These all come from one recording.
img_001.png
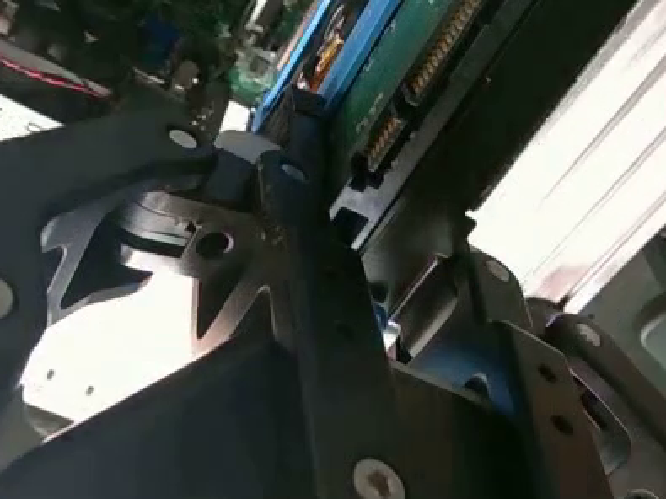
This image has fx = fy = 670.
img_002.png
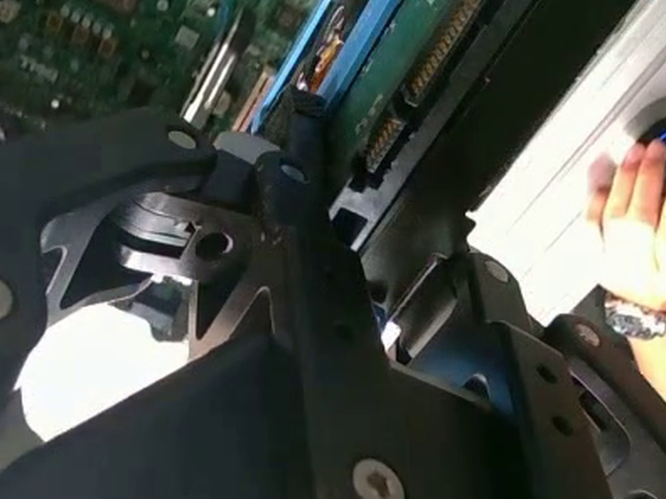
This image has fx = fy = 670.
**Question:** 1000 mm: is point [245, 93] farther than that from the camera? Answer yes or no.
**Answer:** no

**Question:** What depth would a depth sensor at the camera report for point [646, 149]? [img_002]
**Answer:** 471 mm

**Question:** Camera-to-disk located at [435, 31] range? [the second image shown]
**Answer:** 116 mm

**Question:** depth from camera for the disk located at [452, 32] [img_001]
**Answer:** 113 mm

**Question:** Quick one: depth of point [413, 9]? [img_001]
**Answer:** 134 mm

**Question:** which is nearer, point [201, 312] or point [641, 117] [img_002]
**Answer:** point [201, 312]

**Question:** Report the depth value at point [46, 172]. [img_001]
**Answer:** 87 mm

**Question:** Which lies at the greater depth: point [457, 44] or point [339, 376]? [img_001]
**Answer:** point [457, 44]

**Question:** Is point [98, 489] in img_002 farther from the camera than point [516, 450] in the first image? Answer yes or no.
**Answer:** no

